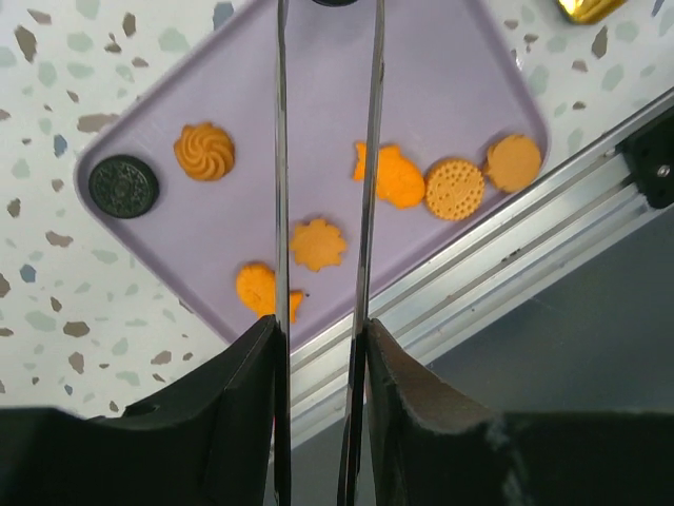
sensor-to-spot at pixel 625,49 distance: 30.1 cm
more distant of the spot at pixel 375,350 / the spot at pixel 27,178: the spot at pixel 27,178
the spot at pixel 497,319 distance from viewpoint: 37.3 cm
larger camera distance the spot at pixel 330,438 or the spot at pixel 5,250: the spot at pixel 330,438
the spot at pixel 442,42 distance from viewpoint: 28.6 cm
